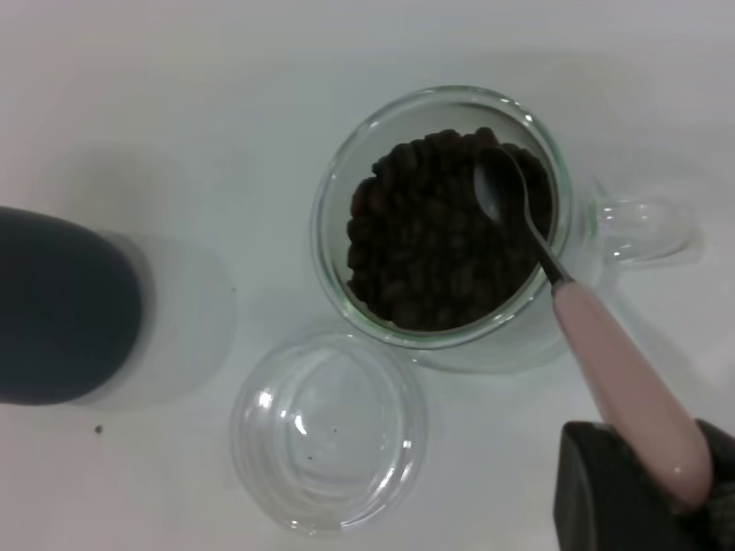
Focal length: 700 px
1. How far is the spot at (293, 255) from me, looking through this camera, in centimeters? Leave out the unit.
33.4
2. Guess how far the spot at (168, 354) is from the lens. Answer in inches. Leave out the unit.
13.9
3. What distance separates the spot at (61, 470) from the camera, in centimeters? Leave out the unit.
36.5
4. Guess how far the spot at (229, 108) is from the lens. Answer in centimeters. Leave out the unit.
36.7
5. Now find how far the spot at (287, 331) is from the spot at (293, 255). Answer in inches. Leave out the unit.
1.4
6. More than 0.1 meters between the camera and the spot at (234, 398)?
yes
